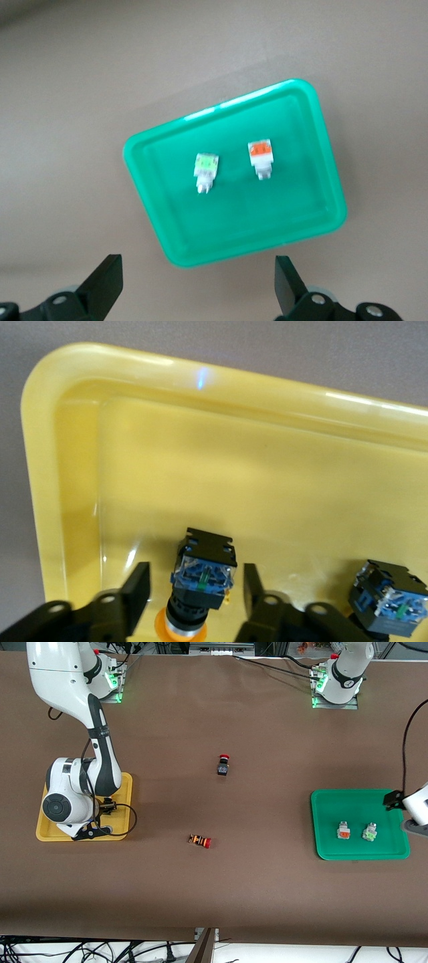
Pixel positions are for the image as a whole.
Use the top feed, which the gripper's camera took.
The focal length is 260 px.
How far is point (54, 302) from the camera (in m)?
0.10
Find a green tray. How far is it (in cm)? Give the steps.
Pixel: (301, 201)
Edges: (146, 212), (331, 148)
Span in pixels = sqrt((331 - 146)**2 + (212 - 148)**2) = 196 px
True span ~ 33.0 cm
Depth = focal length * true span / span in pixels = 260 * 33.0 / 196 = 43.8 cm
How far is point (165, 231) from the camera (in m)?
0.48
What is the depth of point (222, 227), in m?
0.49
